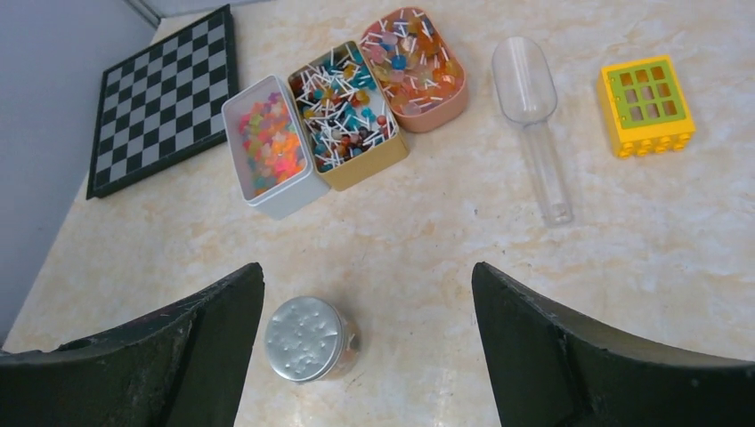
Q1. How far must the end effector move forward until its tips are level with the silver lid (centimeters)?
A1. 8 cm

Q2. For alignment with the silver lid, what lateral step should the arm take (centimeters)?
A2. 7 cm to the left

